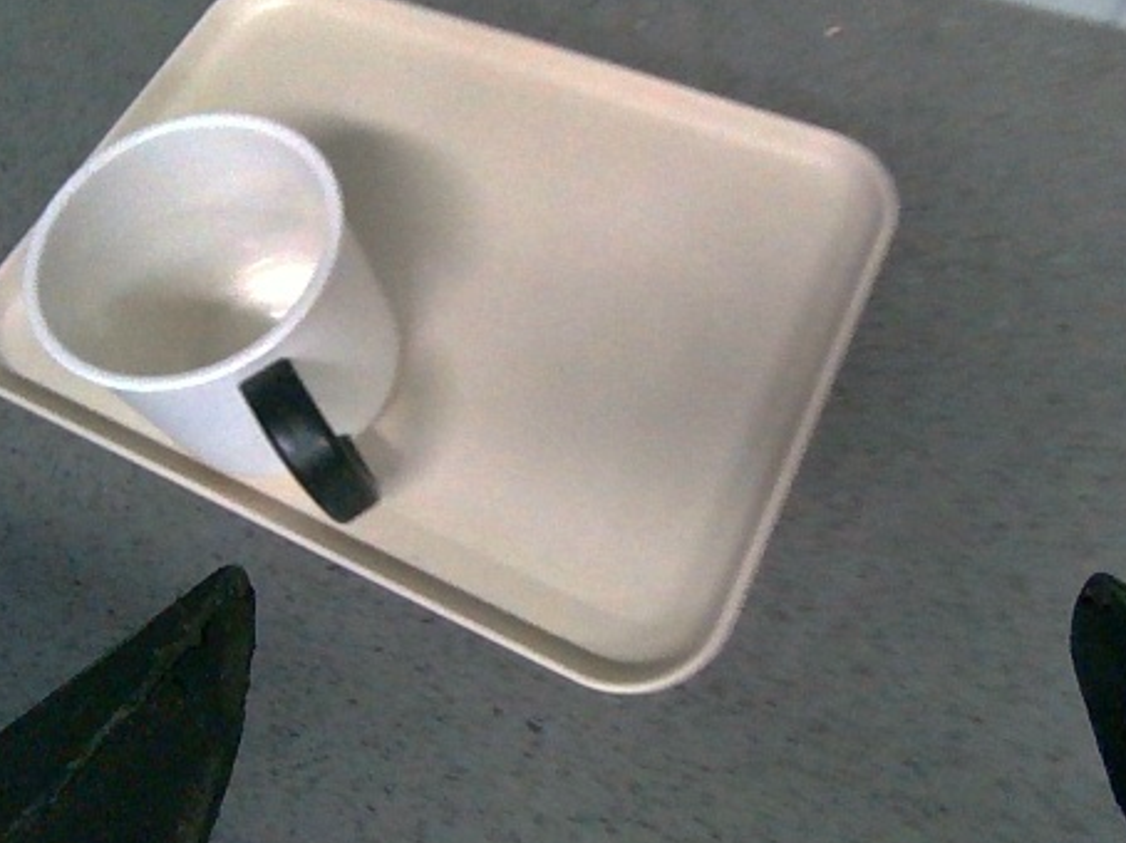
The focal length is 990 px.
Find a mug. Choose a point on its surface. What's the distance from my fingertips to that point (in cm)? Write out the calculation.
Where the fingertips would meet: pixel (661, 600), depth: about 10.0 cm
Mug: pixel (199, 281), depth: about 35.8 cm
Ahead = object depth - fingertip depth = 35.8 - 10.0 = 25.8 cm
Right of the fingertips: about -14.7 cm
Down from the fingertips: about -5.8 cm
Distance = sqrt(ahead^2 + right^2 + down^2) = sqrt(25.8^2 + (-14.7)^2 + (-5.8)^2) = 30.3 cm
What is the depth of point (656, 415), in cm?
34.1
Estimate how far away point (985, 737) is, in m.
0.29
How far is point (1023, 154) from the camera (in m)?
0.38
